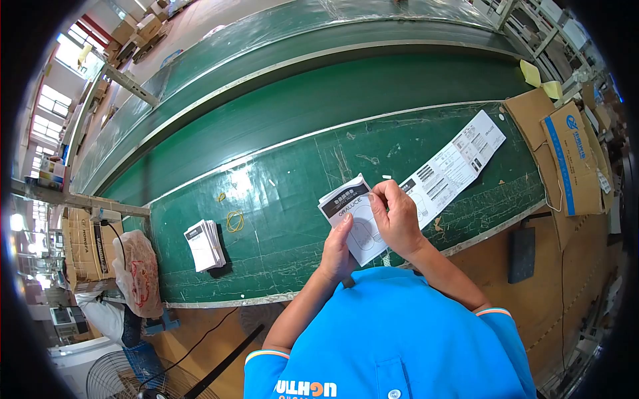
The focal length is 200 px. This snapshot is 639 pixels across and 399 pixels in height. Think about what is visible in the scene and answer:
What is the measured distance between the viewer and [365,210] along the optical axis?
30.6 centimetres

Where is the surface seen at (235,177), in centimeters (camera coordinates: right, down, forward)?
(-26.2, -7.6, 55.8)

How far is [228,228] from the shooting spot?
1.780 ft

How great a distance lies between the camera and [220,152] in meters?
0.59

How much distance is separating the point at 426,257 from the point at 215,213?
22.08 inches

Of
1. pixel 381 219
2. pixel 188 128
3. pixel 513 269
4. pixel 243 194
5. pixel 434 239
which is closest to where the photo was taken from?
pixel 381 219

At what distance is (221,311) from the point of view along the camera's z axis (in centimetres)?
132.1

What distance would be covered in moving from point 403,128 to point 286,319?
54.6 cm

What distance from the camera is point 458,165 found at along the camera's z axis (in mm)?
466

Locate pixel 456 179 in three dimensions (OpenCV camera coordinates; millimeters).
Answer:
(362, -67, 475)

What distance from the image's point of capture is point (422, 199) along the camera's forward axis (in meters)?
0.48

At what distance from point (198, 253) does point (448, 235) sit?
69.3 cm

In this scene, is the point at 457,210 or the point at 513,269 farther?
the point at 513,269

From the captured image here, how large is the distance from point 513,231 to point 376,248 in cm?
137.9

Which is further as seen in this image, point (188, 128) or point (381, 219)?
point (188, 128)

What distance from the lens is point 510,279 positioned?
901 mm

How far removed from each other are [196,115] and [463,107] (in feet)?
3.10

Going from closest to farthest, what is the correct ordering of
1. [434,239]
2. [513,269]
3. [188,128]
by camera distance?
[434,239] → [188,128] → [513,269]

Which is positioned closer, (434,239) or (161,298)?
(434,239)

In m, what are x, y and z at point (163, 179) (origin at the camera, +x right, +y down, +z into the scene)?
(-0.625, -0.096, 0.607)

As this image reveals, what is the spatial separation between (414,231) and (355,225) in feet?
0.30

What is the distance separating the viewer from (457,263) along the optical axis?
4.019 ft

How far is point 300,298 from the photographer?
315 mm
